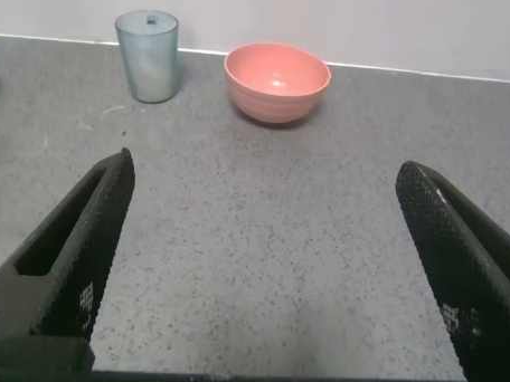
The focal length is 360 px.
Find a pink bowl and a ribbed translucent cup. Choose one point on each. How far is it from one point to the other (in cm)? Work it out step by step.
Pink bowl: at (277, 75), depth ~ 56.8 cm
Ribbed translucent cup: at (151, 43), depth ~ 47.0 cm
Offset across the image ~ 17.6 cm
Depth offset = 56.8 - 47.0 = 9.8 cm
Distance = sqrt(offset across the image**2 + depth offset**2) = sqrt(17.6**2 + 9.8**2) = 20.1 cm
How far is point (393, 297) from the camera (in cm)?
34.4
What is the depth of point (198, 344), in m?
0.30
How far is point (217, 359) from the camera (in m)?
0.29
